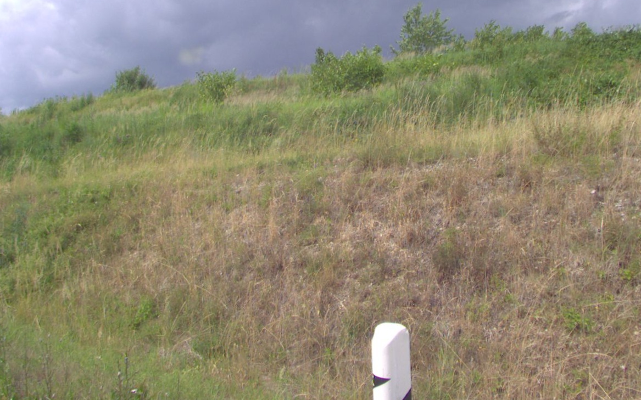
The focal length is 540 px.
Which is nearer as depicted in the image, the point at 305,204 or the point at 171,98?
the point at 305,204

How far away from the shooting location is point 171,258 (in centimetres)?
764

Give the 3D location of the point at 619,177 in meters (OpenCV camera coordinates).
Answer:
(3.28, -0.24, 5.90)

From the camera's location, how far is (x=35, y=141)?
2294 cm

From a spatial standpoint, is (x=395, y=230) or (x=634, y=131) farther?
(x=634, y=131)

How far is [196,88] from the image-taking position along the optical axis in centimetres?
3076

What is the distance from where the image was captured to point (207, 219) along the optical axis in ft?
27.3

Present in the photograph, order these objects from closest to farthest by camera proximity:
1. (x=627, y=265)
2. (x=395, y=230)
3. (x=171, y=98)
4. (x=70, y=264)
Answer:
1. (x=627, y=265)
2. (x=395, y=230)
3. (x=70, y=264)
4. (x=171, y=98)

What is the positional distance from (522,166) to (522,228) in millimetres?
1054

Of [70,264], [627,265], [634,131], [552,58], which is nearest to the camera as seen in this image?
[627,265]

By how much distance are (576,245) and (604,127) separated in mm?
3059

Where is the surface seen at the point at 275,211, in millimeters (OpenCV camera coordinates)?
(-633, 150, 7621)

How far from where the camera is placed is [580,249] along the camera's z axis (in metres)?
5.30

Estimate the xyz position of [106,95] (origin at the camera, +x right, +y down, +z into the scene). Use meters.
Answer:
(-13.91, -6.57, 34.75)

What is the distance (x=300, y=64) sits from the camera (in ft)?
90.9

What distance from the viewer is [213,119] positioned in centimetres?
1927

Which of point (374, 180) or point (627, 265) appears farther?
point (374, 180)

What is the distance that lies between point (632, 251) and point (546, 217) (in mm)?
956

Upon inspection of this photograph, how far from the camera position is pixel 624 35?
63.9ft

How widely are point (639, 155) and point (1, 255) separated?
363 inches

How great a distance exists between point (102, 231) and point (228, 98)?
1432cm

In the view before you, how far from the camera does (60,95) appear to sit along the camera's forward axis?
37.8 m

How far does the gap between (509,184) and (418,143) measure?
2.14 m
